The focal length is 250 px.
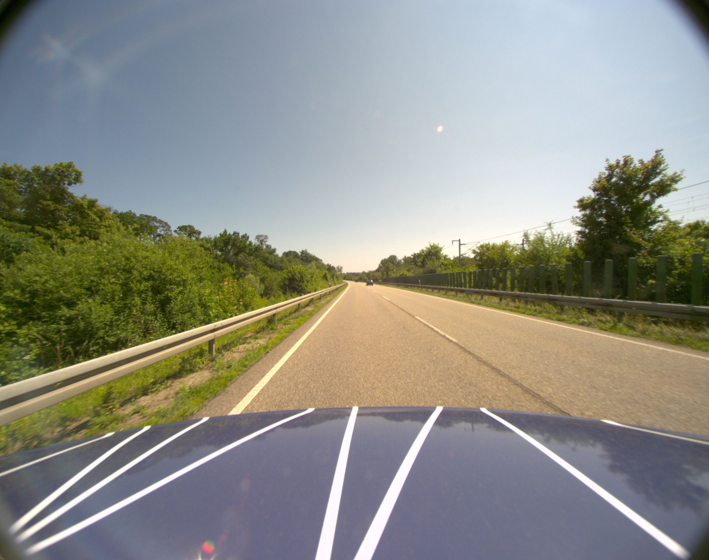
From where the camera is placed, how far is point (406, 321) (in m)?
9.61

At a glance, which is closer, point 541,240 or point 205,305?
point 205,305

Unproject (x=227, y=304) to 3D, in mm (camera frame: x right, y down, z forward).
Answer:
(-5634, 943, 10925)

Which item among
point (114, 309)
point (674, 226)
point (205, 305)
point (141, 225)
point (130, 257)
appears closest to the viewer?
point (114, 309)

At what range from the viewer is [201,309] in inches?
356

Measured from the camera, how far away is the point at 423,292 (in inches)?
1005

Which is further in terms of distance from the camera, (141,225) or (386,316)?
(141,225)

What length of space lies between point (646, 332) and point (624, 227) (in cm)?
593

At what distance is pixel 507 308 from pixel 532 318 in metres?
2.52

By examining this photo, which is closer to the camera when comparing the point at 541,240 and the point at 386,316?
the point at 386,316

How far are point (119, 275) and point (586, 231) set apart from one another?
766 inches

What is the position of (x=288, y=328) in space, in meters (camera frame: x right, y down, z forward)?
(-2.44, 1.67, 9.05)

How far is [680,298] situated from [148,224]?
190 feet

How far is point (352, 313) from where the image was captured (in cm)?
1235

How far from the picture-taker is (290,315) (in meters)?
11.8

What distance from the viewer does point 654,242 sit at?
30.9 ft

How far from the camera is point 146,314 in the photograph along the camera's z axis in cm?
686

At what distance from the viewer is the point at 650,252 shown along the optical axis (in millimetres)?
9502

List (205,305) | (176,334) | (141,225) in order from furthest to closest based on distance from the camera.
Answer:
(141,225) > (205,305) > (176,334)

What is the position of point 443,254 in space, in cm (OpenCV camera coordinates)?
(1388, -450, 3947)

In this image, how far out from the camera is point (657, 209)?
1178 cm

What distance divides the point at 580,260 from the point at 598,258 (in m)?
0.70

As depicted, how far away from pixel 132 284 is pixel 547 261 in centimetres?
1878
